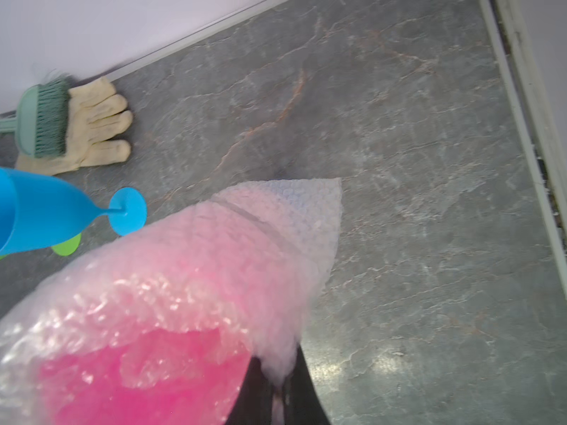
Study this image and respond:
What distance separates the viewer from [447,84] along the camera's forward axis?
0.303 m

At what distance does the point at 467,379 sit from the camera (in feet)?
0.975

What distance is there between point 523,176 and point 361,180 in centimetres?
17.9

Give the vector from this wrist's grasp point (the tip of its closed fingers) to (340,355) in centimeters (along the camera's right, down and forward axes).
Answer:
(7.7, 12.7, 22.6)

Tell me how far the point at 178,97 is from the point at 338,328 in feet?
1.303

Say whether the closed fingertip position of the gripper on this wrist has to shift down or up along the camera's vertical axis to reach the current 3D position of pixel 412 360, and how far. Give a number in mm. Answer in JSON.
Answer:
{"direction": "down", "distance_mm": 123}

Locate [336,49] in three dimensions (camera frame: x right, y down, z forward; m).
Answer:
(0.072, -0.209, 0.326)

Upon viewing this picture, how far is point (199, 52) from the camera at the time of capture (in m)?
0.363

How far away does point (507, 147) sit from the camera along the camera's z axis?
29.2cm

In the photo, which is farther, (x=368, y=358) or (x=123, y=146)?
(x=123, y=146)

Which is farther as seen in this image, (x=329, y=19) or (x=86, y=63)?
(x=86, y=63)

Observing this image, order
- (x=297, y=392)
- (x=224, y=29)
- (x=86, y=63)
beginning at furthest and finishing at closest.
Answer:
(x=86, y=63) → (x=224, y=29) → (x=297, y=392)

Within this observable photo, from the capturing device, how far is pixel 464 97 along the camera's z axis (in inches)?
11.80

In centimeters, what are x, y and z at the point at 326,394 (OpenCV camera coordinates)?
(5.6, 22.4, 32.5)

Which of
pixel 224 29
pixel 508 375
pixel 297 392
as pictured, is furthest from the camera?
pixel 224 29

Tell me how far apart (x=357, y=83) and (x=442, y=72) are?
102 mm

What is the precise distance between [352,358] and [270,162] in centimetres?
26.9

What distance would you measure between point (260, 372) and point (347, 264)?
10.45 inches

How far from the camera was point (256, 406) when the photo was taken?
0.062 meters

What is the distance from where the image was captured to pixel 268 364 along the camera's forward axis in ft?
0.233

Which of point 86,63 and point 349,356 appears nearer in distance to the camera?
point 349,356

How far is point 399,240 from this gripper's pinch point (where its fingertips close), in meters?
0.262

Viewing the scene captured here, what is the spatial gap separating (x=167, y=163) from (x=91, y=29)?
0.208m

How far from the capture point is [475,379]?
0.971 feet

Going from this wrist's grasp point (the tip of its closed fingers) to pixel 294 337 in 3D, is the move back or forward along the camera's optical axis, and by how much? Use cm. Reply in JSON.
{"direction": "back", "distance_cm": 1.8}

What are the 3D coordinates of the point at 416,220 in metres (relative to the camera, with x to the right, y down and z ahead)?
(0.165, 0.009, 0.307)

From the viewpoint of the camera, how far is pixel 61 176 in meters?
0.407
